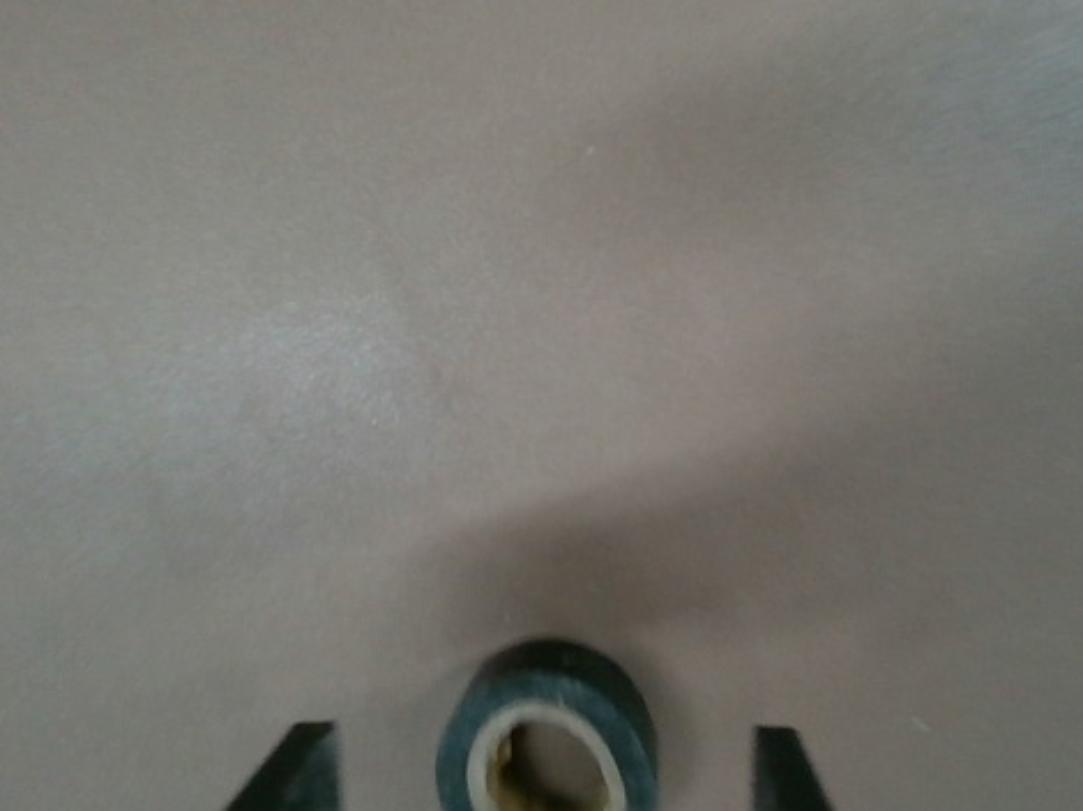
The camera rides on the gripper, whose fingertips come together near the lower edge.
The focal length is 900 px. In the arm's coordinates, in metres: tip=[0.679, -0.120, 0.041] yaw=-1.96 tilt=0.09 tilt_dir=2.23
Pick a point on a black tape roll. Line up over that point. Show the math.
Black tape roll: pixel (549, 766)
Spot straight below the gripper: (556, 733)
Gap right in the image ≈ -0.004 m
Gap up in the image ≈ -0.018 m
Image right, in the arm's axes = (cos(yaw), sin(yaw)) = (cos(-1.96), sin(-1.96)) = (-0.379, -0.925)
Image up, in the arm's axes = (-sin(yaw), cos(yaw)) = (0.925, -0.379)
Move = gap right × image right + gap up × image up = -0.004 × (-0.379, -0.925) + (-0.018) × (0.925, -0.379) = (-0.015, 0.011) m
Target = tip + move = (0.679, -0.120) + (-0.015, 0.011) = (0.664, -0.109) m
Length of the move = √((-0.015)² + 0.011²) = 0.019 m
Lined up to begin with (within 0.02 m)? 0.019 < 0.02, so yes
